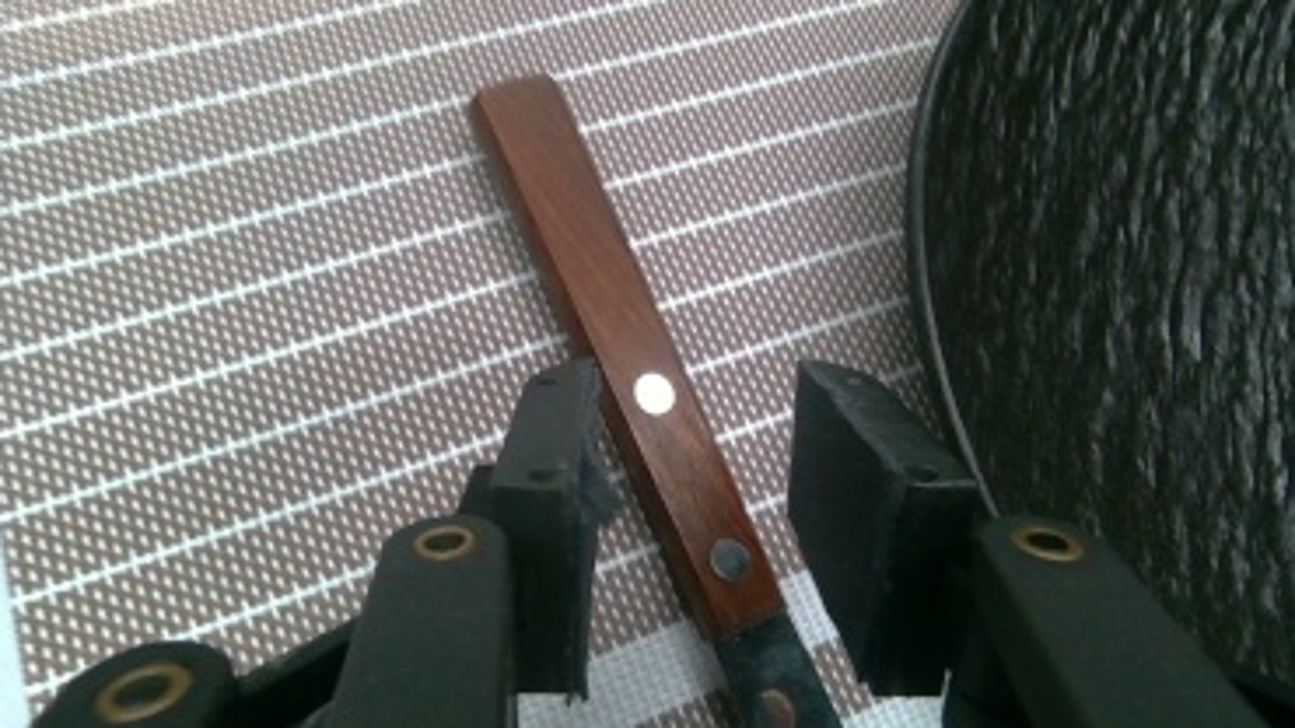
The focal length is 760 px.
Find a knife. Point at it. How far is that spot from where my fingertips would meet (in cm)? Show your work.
Where the fingertips would meet: pixel (688, 456), depth: about 11.2 cm
Knife: pixel (600, 299), depth: about 12.0 cm
Forward = object depth - fingertip depth = 12.0 - 11.2 = 0.8 cm
Right of the fingertips: about -1.3 cm
Down from the fingertips: about -2.4 cm
Distance = sqrt(forward^2 + right^2 + down^2) = sqrt(0.8^2 + (-1.3)^2 + (-2.4)^2) = 2.8 cm
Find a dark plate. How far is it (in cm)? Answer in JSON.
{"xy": [1135, 169], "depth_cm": 13.7}
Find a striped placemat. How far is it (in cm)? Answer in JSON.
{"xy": [260, 330], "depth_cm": 12.3}
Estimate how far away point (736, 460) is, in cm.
12.5
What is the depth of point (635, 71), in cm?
14.6
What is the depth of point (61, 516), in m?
0.11
